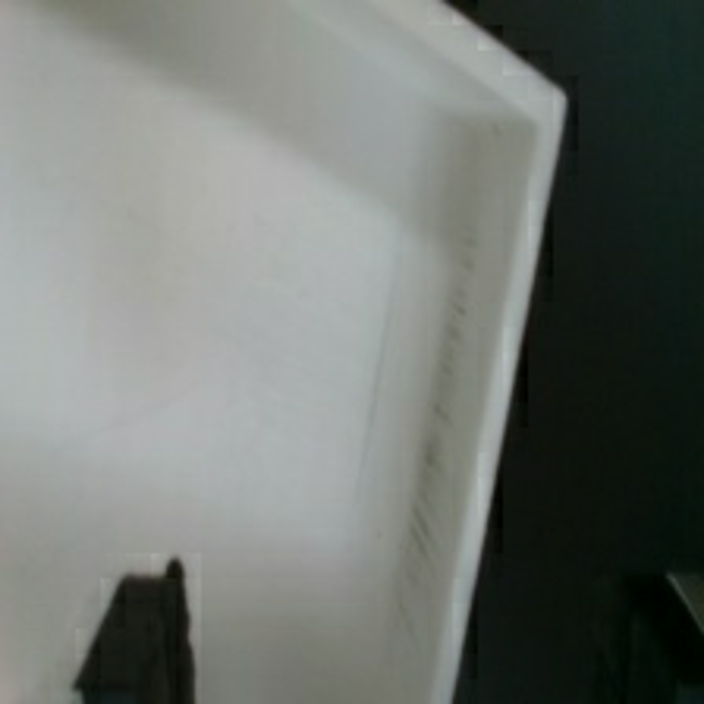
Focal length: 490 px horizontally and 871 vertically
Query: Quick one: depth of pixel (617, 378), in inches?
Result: 5.8 in.
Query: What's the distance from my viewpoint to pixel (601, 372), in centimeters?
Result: 14.6 cm.
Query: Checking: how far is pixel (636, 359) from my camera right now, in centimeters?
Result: 14.8 cm.
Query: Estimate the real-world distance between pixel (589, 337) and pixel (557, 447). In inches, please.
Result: 0.8 in.
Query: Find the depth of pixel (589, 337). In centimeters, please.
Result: 14.4 cm.
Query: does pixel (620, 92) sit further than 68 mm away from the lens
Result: Yes.
